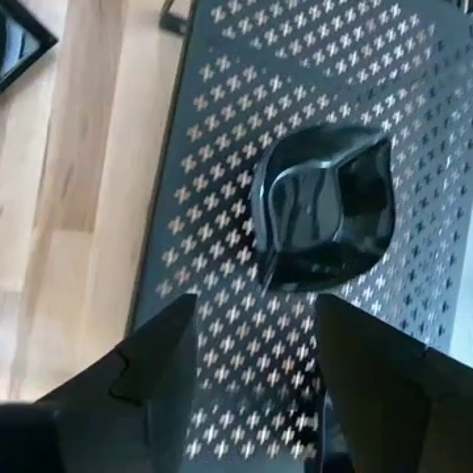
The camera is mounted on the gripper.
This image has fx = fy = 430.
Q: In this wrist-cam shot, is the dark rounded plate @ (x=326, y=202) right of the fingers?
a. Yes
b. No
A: a. Yes
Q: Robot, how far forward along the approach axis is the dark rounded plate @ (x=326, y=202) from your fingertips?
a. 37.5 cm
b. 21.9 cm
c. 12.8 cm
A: c. 12.8 cm
